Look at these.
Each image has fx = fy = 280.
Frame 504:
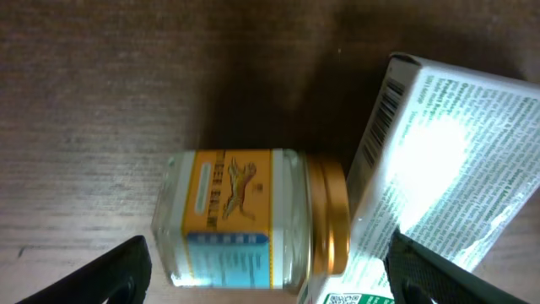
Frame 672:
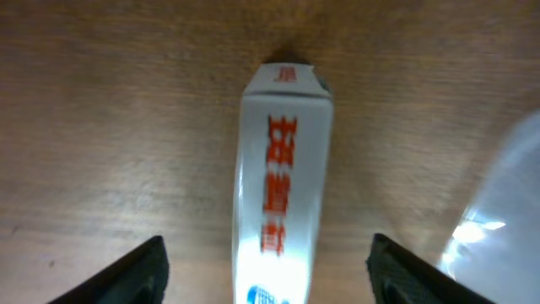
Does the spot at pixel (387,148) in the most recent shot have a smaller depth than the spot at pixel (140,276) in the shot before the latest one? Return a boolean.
False
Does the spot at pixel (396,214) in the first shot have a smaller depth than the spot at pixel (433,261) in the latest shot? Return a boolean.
True
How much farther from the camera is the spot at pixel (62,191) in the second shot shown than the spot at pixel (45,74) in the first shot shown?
6.6 centimeters.
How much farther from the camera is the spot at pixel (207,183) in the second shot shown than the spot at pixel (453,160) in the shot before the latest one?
6.7 centimeters.
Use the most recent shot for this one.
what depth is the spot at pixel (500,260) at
14.0 centimeters.
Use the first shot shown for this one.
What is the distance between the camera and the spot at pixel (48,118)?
9.8 centimeters.
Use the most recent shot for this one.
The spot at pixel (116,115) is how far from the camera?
13.2 centimeters.
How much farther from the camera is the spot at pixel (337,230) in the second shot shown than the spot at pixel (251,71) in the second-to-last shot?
5.5 centimeters.
